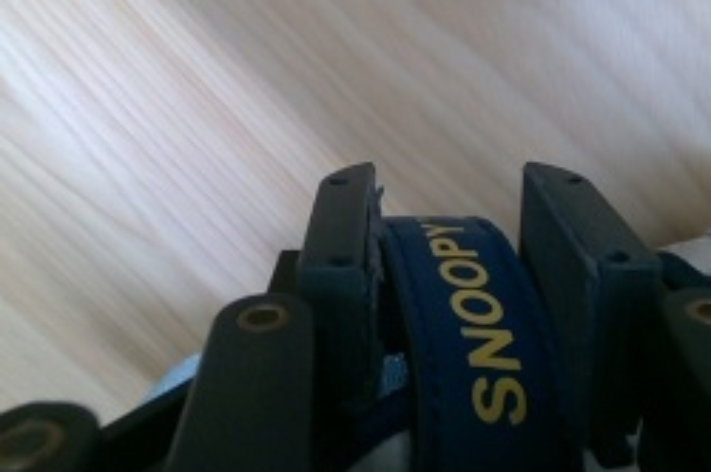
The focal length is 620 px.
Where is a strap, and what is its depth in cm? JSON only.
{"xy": [496, 453], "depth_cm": 7.3}
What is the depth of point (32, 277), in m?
0.16
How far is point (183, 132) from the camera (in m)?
0.16
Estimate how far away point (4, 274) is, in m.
0.16
